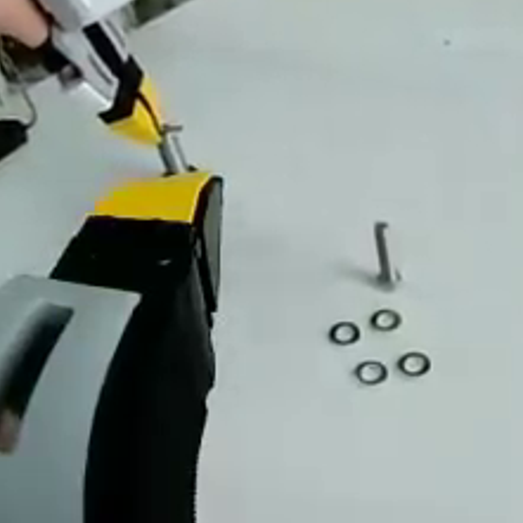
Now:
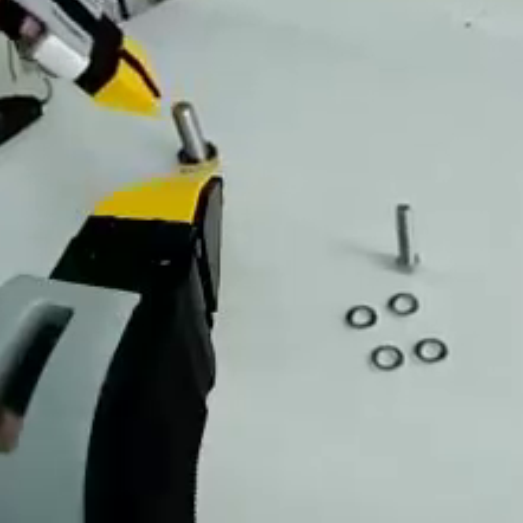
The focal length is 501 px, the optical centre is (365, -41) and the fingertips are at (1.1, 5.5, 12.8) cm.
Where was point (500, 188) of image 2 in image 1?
[482, 202]
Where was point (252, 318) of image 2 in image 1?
[243, 335]
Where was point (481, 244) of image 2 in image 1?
[463, 259]
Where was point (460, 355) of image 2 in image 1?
[443, 368]
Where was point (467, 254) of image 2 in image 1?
[450, 269]
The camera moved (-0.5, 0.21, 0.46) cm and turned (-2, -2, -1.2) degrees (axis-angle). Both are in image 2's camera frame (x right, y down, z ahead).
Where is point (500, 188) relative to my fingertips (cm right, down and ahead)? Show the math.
In image 1: (482, 202)
Lens distortion: too large to triangulate
Depth ≈ 34.4 cm
Right of the camera ≈ 10.3 cm
Down from the camera ≈ 17.5 cm
Offset = (right, down, depth) − fingertips = (10.3, 17.5, 34.4) − (1.1, 5.5, 12.8) = (9.2, 12.0, 21.6) cm
Would the fingertips close on that exact spot? no
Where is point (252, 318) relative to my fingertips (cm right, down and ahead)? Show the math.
In image 1: (243, 335)
Lens distortion: too large to triangulate
Depth ≈ 24.6 cm
Right of the camera ≈ -7.1 cm
Down from the camera ≈ 22.3 cm
Offset = (right, down, depth) − fingertips = (-7.1, 22.3, 24.6) − (1.1, 5.5, 12.8) = (-8.2, 16.8, 11.8) cm
Would the fingertips close on that exact spot? no
